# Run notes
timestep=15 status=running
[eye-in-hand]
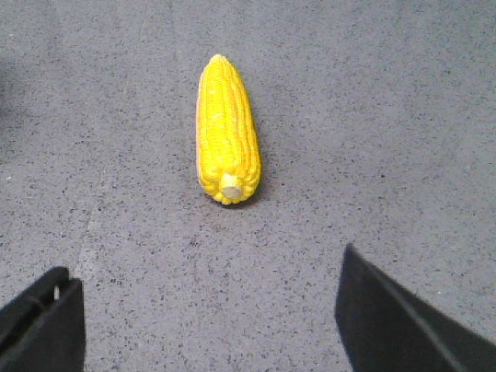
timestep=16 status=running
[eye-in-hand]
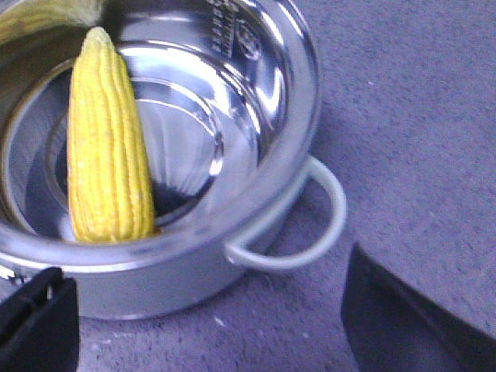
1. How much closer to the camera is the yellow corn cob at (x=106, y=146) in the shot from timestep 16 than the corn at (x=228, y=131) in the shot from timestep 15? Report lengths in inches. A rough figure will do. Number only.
3
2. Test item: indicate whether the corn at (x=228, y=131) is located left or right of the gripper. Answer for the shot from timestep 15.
right
